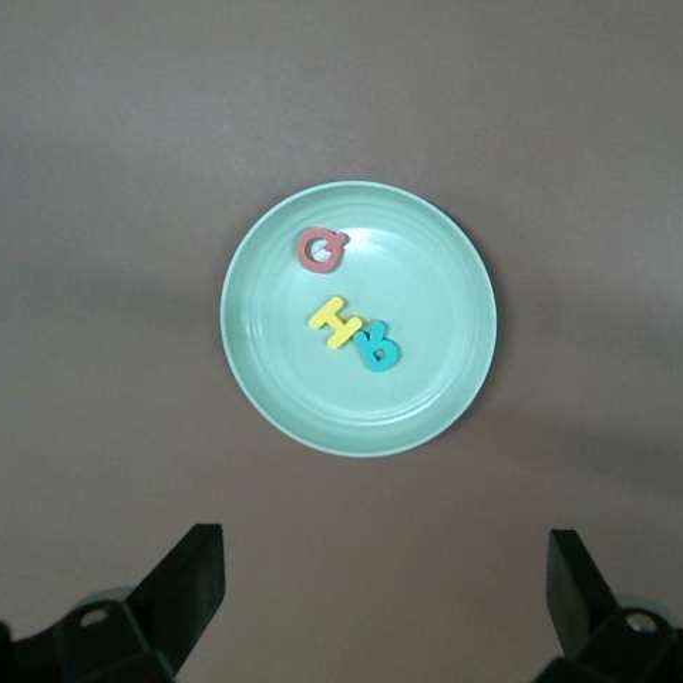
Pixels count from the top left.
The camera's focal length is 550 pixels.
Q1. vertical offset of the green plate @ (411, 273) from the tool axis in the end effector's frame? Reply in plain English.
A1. It's 9.4 cm up in the gripper's frame.

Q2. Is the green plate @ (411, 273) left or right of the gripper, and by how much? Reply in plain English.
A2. 0.3 cm right, roughly.

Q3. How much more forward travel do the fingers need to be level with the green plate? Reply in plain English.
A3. Something like 24.7 cm.

